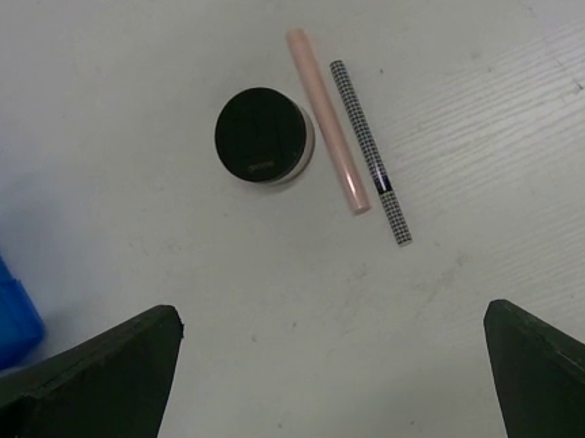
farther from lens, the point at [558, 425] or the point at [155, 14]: the point at [155, 14]
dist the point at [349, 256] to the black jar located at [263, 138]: 9.5cm
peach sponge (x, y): no peach sponge in this image
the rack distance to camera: no rack in view
